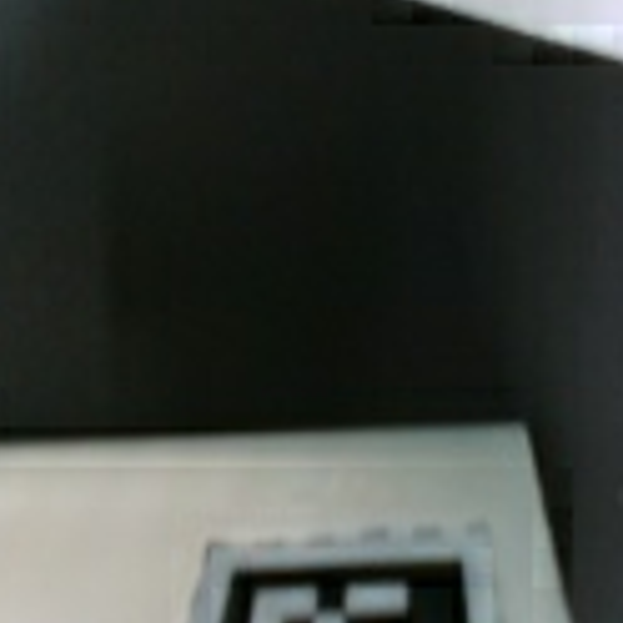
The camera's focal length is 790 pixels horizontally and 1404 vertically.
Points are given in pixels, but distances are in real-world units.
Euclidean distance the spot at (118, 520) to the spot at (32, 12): 3 cm
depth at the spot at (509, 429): 8 cm
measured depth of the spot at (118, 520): 9 cm
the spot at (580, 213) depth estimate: 8 cm
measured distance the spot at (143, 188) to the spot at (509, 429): 4 cm
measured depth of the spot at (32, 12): 8 cm
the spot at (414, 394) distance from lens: 8 cm
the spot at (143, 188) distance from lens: 8 cm
